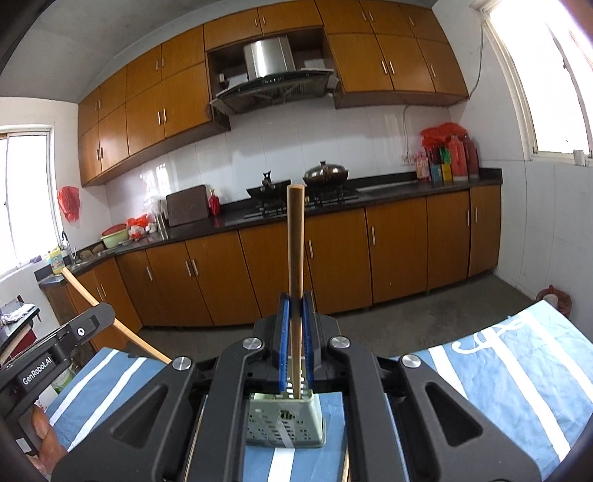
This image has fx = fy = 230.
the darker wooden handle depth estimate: 0.10 m
